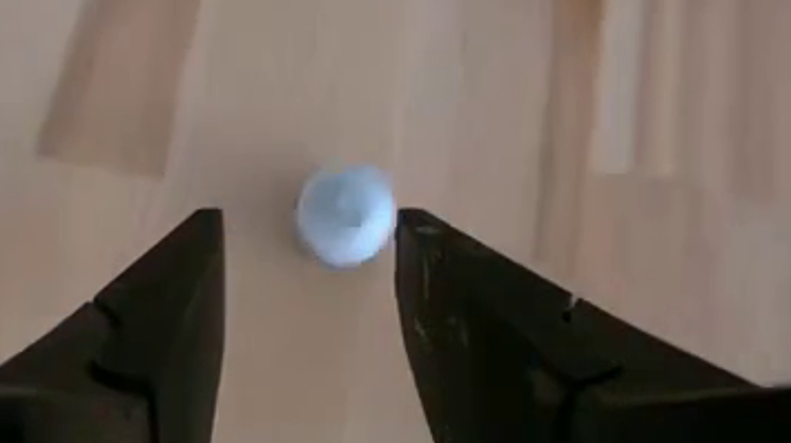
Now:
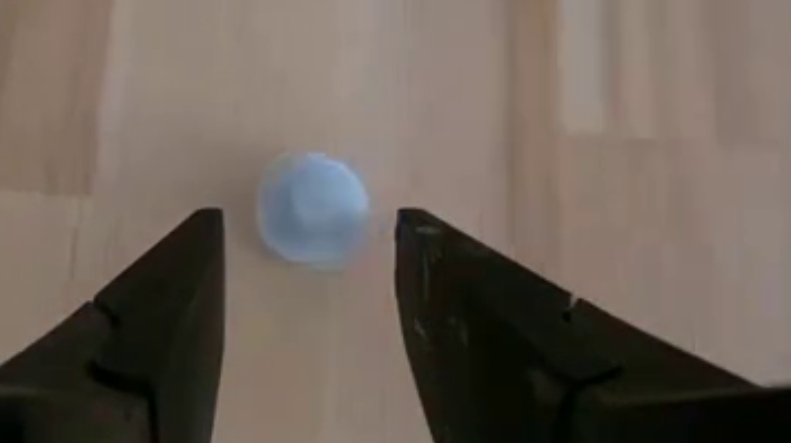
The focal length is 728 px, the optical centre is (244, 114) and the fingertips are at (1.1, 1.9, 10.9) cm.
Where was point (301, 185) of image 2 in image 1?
[344, 190]
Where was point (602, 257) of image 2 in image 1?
[618, 287]
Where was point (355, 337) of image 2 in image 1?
[378, 337]
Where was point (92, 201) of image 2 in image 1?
[162, 184]
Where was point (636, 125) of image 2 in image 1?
[662, 172]
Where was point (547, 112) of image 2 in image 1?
[580, 152]
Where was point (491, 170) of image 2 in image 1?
[524, 198]
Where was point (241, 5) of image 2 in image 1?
[311, 21]
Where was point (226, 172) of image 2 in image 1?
[280, 171]
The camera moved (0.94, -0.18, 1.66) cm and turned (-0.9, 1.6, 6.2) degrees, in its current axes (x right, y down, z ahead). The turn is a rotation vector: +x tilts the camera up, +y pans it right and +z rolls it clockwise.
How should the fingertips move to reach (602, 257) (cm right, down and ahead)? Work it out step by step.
Same point in image 1: (618, 287)
Lens distortion: small
Corrected for the turn = (618, 287) rotated by (0.9, -1.6, -6.2) degrees = (607, 233)
Disparity in y = 233 − 257 = -24 px
Pixels from centre = 233 − 114 = 119 px
Depth = (focal length × move down − pixels from centre × move ahead) / disparity = (728 × (-0.18) − 119 × 1.66) / (-24) = (-131.04 − 197.54) / (-24) = -328.58 / (-24) = 13.7 cm
Right of the camera = (x − centre x) × depth / focal length = (602 − 244) × 13.7 / 728 = 6.7 cm
Down from the camera = (y − centre y) × depth / focal length = (257 − 114) × 13.7 / 728 = 2.7 cm
Offset = (right, down, depth) − fingertips = (6.7, 2.7, 13.7) − (1.1, 1.9, 10.9) = (5.6, 0.8, 2.8) cm
Between the fingers? no
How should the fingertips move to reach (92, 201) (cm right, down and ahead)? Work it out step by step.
Same point in image 1: (162, 184)
Lens distortion: small
Corrected for the turn = (162, 184) rotated by (0.9, -1.6, -6.2) degrees = (149, 182)
Disparity in x = 149 − 92 = 57 px
Pixels from centre = 149 − 244 = -95 px
Depth = (focal length × move right − pixels from centre × move ahead) / disparity = (728 × 0.94 − (-95) × 1.66) / 57 = (684.32 − (-157.7)) / 57 = 842.02 / 57 = 14.8 cm
Right of the camera = (x − centre x) × depth / focal length = (92 − 244) × 14.8 / 728 = -3.1 cm
Down from the camera = (y − centre y) × depth / focal length = (201 − 114) × 14.8 / 728 = 1.8 cm
Offset = (right, down, depth) − fingertips = (-3.1, 1.8, 14.8) − (1.1, 1.9, 10.9) = (-4.2, -0.1, 3.9) cm
Between the fingers? no
